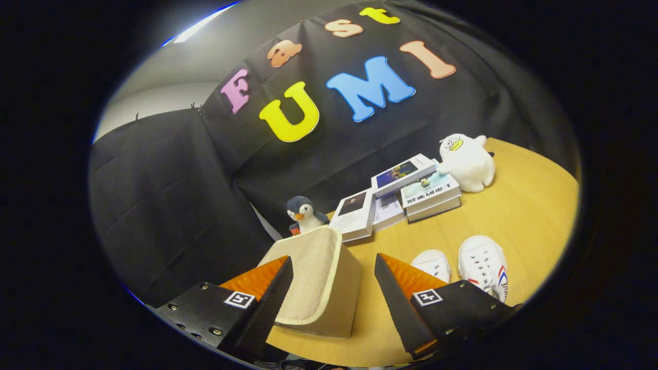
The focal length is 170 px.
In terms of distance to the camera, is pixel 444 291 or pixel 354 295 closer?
pixel 444 291

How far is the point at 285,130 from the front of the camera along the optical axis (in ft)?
2.766

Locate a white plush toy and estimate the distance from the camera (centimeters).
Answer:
(466, 161), 34.9 centimeters

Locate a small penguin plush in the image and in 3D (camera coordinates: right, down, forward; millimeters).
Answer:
(304,215), at (-109, 100, 603)

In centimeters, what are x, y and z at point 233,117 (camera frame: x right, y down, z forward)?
(-65.3, -54.7, 85.0)

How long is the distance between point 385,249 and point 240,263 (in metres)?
0.867

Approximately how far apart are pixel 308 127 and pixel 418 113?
1.854 ft

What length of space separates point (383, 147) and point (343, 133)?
0.216 m

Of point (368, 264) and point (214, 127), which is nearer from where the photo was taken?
point (368, 264)

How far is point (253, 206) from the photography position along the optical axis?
3.697 feet

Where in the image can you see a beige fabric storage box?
[318, 279]

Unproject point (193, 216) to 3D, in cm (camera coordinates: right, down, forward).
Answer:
(-77.2, 15.8, 67.9)

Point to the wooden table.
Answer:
(524,215)

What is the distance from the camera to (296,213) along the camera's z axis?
595 mm

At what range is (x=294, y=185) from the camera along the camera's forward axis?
99.0 cm

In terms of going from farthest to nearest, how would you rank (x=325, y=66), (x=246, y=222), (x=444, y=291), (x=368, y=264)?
(x=246, y=222) > (x=325, y=66) > (x=368, y=264) > (x=444, y=291)

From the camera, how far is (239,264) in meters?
0.808

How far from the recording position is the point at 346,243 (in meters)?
0.550

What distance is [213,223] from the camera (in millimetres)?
780

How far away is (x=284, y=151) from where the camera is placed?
2.960 feet

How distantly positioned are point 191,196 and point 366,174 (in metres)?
1.003
